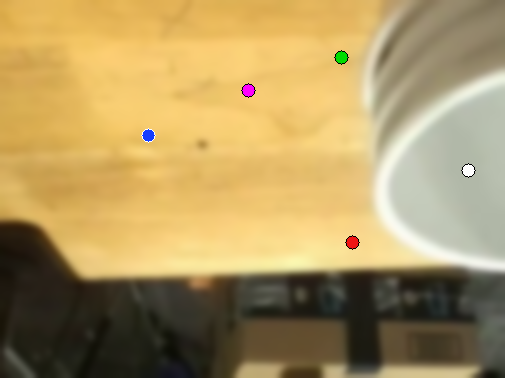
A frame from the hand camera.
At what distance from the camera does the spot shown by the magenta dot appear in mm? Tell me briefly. The spot shown by the magenta dot sits about 384 mm away.
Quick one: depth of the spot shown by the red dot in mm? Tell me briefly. I'd say 518 mm.
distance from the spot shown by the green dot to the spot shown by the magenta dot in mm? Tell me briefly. My estimate is 45 mm.
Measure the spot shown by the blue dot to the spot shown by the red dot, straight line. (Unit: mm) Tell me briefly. About 154 mm apart.
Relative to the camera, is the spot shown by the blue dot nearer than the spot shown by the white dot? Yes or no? no
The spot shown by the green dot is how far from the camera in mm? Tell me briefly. Its depth is about 362 mm.
